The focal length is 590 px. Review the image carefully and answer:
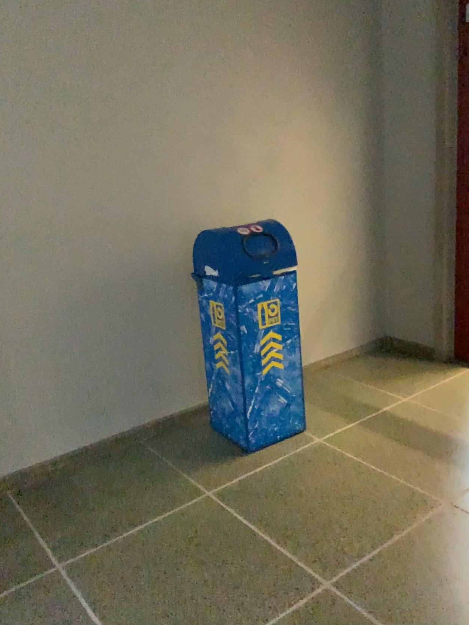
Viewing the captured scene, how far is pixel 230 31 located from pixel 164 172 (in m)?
0.85

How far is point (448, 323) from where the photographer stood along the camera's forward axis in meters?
3.82

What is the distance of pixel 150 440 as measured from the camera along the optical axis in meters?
3.11

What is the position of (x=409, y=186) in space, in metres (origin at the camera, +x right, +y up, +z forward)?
(1.13, 0.81, 3.77)

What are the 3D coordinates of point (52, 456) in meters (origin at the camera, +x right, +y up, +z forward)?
(-0.88, -0.70, 2.90)

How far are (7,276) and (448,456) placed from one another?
2156 mm

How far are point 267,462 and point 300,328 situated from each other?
3.70ft

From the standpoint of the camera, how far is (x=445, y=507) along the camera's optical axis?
2.39 meters

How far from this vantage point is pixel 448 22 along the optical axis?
10.9ft

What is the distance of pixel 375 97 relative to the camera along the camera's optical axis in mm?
3769

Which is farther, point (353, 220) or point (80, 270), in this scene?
point (353, 220)

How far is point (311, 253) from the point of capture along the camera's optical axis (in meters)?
3.67

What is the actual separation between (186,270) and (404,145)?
1.69 meters

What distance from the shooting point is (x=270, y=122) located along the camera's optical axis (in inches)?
130

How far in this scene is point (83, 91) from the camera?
2.65 m

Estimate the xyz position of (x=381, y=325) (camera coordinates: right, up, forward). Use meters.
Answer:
(1.04, -0.09, 4.17)

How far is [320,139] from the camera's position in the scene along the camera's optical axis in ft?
11.6

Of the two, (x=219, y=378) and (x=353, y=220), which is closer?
(x=219, y=378)

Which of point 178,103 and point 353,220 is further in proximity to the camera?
point 353,220

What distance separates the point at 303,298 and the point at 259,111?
3.79 feet

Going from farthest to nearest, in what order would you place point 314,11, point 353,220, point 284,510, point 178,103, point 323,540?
point 353,220 → point 314,11 → point 178,103 → point 284,510 → point 323,540

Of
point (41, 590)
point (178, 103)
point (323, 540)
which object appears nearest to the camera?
point (41, 590)

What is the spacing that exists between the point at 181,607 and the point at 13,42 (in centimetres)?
229
